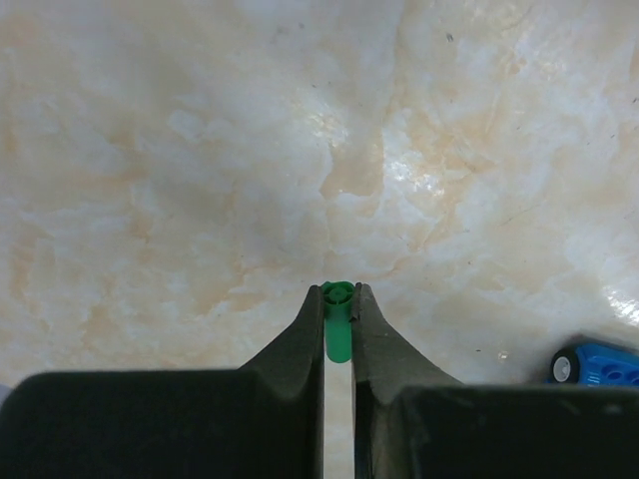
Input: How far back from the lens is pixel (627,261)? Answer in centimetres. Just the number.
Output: 21.4
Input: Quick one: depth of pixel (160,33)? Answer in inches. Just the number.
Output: 6.9
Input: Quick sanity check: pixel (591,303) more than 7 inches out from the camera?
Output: yep
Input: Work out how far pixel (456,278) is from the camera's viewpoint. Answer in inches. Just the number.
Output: 9.2
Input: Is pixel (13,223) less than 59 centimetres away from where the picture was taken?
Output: yep
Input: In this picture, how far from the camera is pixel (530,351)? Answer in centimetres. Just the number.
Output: 26.4
